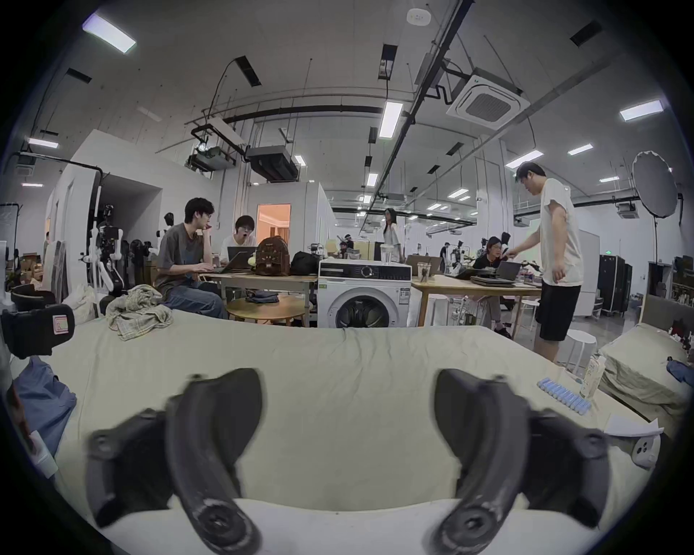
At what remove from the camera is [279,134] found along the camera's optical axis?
5.758m

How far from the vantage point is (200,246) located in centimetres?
145.9

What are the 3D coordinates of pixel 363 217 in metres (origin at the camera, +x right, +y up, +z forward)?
(0.650, 2.379, 7.907)

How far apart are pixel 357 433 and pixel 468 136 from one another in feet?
26.128

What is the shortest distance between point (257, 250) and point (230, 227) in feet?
16.251

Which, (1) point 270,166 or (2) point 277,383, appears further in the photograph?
(1) point 270,166

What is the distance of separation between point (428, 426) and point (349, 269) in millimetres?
1002

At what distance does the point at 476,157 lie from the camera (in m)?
5.183

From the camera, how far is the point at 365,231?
7.891 m

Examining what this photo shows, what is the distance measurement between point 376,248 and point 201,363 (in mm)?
7143

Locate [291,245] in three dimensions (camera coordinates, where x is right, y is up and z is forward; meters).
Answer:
(-1.688, 0.972, 6.014)

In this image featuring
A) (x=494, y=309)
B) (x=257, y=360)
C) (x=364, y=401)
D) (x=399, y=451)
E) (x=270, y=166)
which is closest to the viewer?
(x=399, y=451)

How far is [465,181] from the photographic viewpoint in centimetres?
629.4

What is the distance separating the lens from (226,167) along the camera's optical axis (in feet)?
15.722

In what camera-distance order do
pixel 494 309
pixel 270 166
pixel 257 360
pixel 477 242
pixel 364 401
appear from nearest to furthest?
pixel 364 401 → pixel 257 360 → pixel 494 309 → pixel 270 166 → pixel 477 242

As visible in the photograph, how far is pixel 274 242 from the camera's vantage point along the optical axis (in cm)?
131.8

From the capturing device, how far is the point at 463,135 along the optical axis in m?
5.030

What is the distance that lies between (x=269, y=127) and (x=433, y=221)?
6997 mm

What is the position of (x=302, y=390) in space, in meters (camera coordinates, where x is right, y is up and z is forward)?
(-0.107, -0.270, 0.436)

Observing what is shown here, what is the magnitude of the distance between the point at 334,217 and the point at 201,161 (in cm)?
524.5

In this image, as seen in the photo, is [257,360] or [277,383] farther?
[257,360]

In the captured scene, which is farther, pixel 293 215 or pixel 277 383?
pixel 293 215

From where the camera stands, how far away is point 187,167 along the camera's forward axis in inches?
156.26
